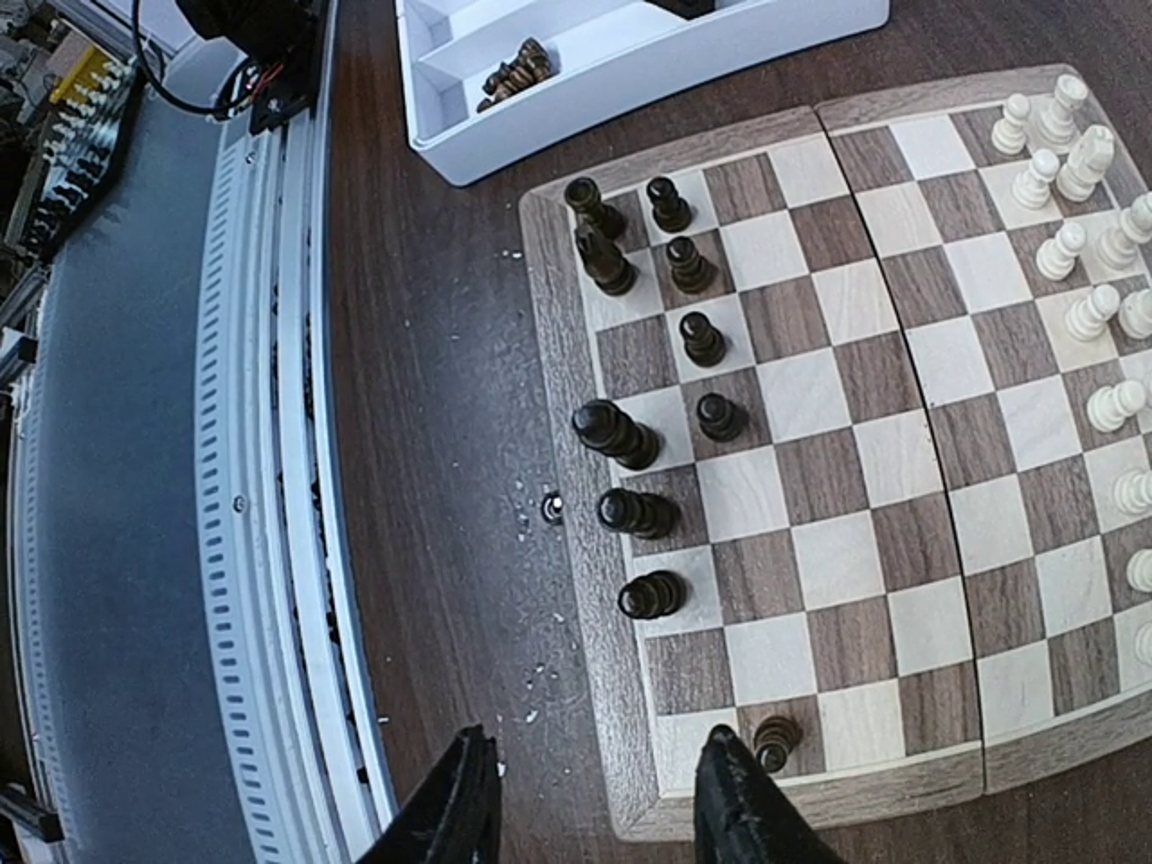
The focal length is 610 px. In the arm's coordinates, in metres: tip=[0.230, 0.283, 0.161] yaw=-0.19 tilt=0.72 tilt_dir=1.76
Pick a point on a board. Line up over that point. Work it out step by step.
Board: at (854, 611)
Where the gripper would land: (702, 659)
Error right in the picture ≈ 0.054 m
Error up in the picture ≈ 0.015 m
Picture right, in the arm's axes = (cos(yaw), sin(yaw)) = (cos(-0.19), sin(-0.19)) = (0.982, -0.189)
Picture up, in the arm's axes = (-sin(yaw), cos(yaw)) = (0.189, 0.982)
Move = error right * picture right + error up * picture up = 0.054 * (0.982, -0.189) + 0.015 * (0.189, 0.982) = (0.056, 0.005) m
Target = tip + move = (0.230, 0.283) + (0.056, 0.005) = (0.286, 0.288) m
Distance to move = sqrt(0.056^2 + 0.005^2) = 0.056 m
Already lined up (within 0.02 m)? 0.056 >= 0.02, so no
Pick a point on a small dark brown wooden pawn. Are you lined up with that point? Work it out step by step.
Small dark brown wooden pawn: at (706, 346)
Where the gripper would land: (702, 659)
Error right in the picture ≈ 0.009 m
Error up in the picture ≈ 0.112 m
Picture right, in the arm's axes = (cos(yaw), sin(yaw)) = (cos(-0.19), sin(-0.19)) = (0.982, -0.189)
Picture up, in the arm's axes = (-sin(yaw), cos(yaw)) = (0.189, 0.982)
Move = error right * picture right + error up * picture up = 0.009 * (0.982, -0.189) + 0.112 * (0.189, 0.982) = (0.030, 0.108) m
Target = tip + move = (0.230, 0.283) + (0.030, 0.108) = (0.260, 0.391) m
Distance to move = sqrt(0.030^2 + 0.108^2) = 0.112 m
Lined up (within 0.02 m)? 0.112 >= 0.02, so no
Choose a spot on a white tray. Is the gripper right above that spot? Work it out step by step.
White tray: at (625, 54)
Where the gripper would land: (702, 659)
Error right in the picture ≈ -0.012 m
Error up in the picture ≈ 0.265 m
Picture right, in the arm's axes = (cos(yaw), sin(yaw)) = (cos(-0.19), sin(-0.19)) = (0.982, -0.189)
Picture up, in the arm's axes = (-sin(yaw), cos(yaw)) = (0.189, 0.982)
Move = error right * picture right + error up * picture up = -0.012 * (0.982, -0.189) + 0.265 * (0.189, 0.982) = (0.038, 0.262) m
Target = tip + move = (0.230, 0.283) + (0.038, 0.262) = (0.268, 0.545) m
Distance to move = sqrt(0.038^2 + 0.262^2) = 0.265 m
Lined up (within 0.02 m)? 0.265 >= 0.02, so no
